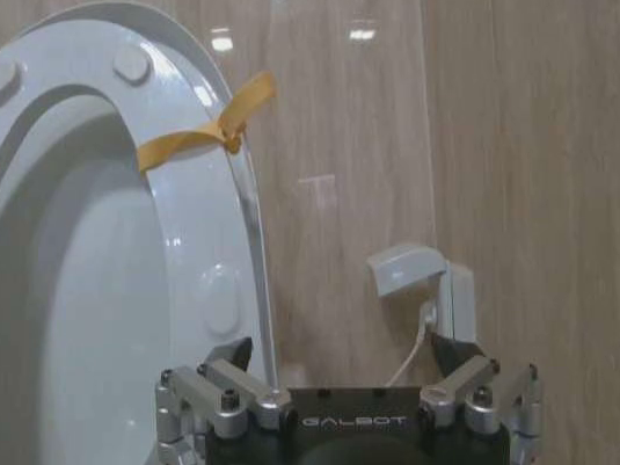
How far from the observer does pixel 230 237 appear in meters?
0.34

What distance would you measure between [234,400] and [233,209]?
0.21m

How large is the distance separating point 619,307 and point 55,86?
550mm

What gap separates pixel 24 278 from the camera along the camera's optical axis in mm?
415

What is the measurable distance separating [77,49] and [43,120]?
6.5 cm

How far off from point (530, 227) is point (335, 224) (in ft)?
1.12

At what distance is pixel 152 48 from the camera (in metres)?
0.39

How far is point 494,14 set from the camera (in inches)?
18.38

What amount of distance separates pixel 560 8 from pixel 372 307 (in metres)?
0.45

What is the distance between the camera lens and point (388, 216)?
0.69 meters

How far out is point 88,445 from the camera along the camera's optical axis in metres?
0.41

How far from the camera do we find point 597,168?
1.028 feet

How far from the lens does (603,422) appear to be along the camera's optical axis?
1.068ft

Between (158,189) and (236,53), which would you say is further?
(236,53)

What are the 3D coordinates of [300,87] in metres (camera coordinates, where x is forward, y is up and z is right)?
(0.705, 0.205, -0.015)

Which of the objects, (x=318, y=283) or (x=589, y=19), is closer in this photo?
(x=589, y=19)

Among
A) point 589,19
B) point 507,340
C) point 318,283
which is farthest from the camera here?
point 318,283

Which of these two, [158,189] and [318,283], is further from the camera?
[318,283]

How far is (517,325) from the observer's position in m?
0.46

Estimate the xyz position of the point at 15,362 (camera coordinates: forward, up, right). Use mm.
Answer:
(405, -102, -307)

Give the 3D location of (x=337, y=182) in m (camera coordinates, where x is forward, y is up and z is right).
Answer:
(0.695, 0.070, 0.054)

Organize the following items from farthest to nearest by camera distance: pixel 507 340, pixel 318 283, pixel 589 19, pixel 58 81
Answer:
1. pixel 318 283
2. pixel 507 340
3. pixel 58 81
4. pixel 589 19

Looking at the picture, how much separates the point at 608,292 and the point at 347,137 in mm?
467
